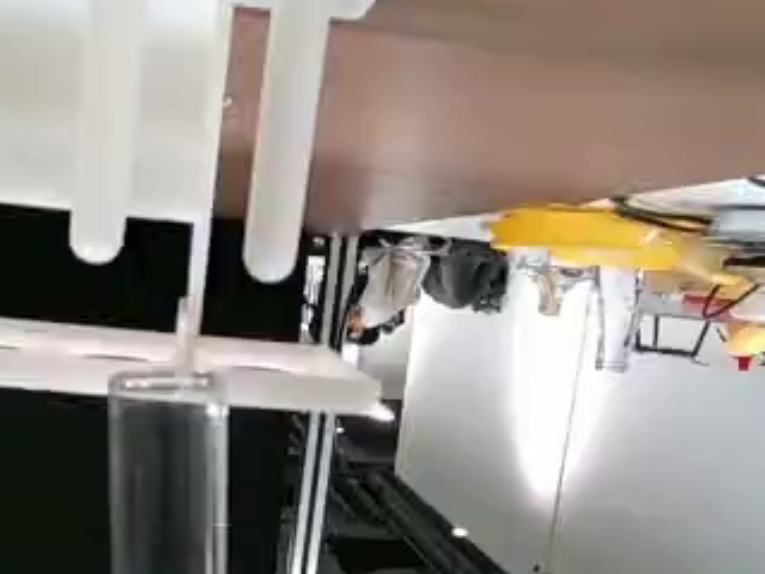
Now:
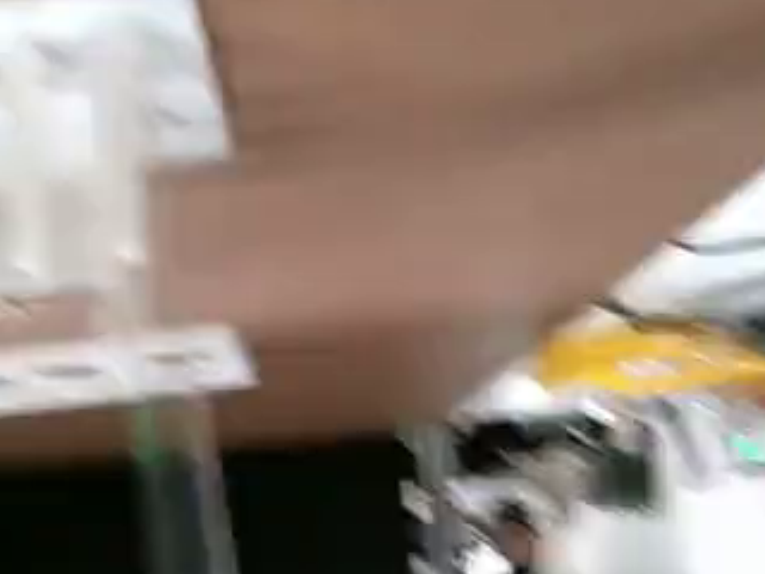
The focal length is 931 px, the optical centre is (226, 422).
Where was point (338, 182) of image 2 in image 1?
[449, 54]
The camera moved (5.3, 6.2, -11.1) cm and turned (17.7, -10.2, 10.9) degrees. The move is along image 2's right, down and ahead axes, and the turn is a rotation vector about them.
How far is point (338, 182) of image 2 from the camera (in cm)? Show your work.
Match in image 1: (449, 54)
Lens distortion: small
Without the rotation = (449, 54) rotated by (-17.7, 10.2, -10.9) degrees = (562, 298)
Parallax in x = 562 - 338 = 224 px
Pixels from centre = 562 - 226 = 336 px
Depth = (focal length × move right - pixels from centre × move ahead) / parallax = (931 × 5.3 - 336 × (-11.1)) / 224 = (4934.3 - (-3729.6)) / 224 = 8663.9 / 224 = 38.7 cm
